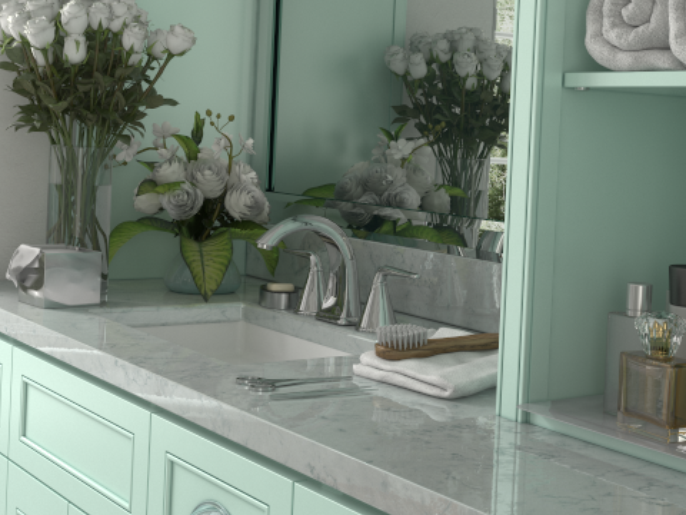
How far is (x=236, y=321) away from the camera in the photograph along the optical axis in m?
2.65

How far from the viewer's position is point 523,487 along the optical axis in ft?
4.43

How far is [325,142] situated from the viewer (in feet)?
9.27

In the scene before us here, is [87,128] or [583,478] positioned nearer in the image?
[583,478]

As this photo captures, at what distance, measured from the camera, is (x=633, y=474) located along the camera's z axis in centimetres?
142

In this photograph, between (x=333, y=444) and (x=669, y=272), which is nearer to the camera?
(x=333, y=444)

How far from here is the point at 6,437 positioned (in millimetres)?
2426

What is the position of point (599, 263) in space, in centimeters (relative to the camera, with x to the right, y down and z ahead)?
(34, 1, 169)

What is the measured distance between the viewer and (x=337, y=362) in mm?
2014

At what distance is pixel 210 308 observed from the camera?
2.62 meters

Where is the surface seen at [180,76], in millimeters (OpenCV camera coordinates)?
(-379, -423, 2956)

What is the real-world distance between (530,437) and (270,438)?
1.05 ft

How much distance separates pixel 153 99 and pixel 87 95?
5.4 inches

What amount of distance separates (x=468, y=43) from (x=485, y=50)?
54mm

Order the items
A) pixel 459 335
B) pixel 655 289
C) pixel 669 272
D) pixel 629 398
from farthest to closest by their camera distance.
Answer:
pixel 629 398, pixel 459 335, pixel 655 289, pixel 669 272

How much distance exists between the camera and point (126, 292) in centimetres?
272

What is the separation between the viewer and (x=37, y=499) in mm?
2290

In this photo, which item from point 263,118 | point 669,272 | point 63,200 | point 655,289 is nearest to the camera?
point 669,272

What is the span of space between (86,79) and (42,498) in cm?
96

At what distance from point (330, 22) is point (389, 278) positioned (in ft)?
2.00

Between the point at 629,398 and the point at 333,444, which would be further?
the point at 629,398

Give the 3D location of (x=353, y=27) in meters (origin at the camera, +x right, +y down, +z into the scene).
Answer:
(0.02, -0.50, 2.72)

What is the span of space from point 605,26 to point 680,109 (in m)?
0.27
